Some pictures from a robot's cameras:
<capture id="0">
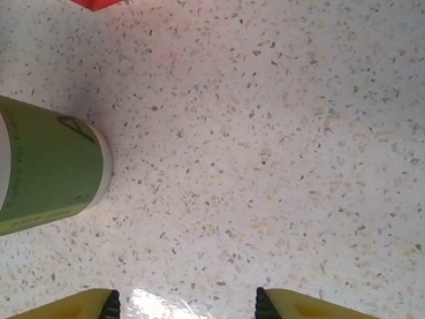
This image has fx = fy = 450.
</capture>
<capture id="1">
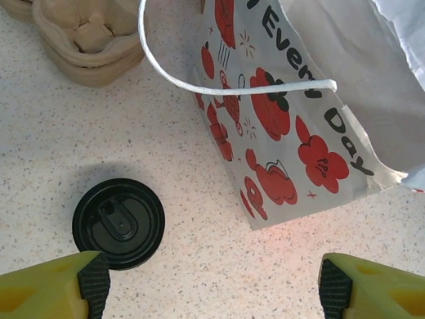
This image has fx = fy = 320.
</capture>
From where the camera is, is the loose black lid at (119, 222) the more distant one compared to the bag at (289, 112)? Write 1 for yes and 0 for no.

1

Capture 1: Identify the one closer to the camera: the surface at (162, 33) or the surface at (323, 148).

the surface at (323, 148)

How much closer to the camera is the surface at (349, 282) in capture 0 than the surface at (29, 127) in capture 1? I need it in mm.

149 mm

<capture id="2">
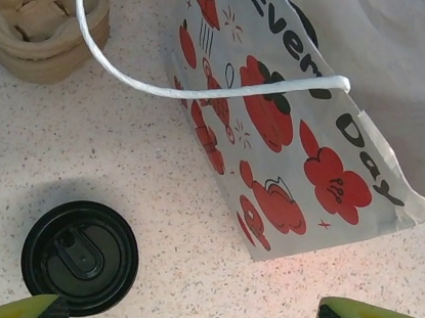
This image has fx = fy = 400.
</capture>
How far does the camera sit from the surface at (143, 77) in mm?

about 419 mm

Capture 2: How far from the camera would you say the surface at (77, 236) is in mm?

about 319 mm

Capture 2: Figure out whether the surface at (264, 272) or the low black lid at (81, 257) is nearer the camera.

the low black lid at (81, 257)

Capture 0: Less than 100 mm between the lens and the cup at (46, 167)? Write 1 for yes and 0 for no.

0

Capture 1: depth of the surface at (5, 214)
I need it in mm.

about 348 mm

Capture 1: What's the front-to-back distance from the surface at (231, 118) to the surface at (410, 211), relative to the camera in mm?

about 129 mm

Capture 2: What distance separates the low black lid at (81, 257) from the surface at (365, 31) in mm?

about 281 mm

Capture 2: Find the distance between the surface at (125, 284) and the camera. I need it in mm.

about 304 mm

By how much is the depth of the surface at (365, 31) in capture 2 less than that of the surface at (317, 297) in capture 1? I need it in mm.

87 mm

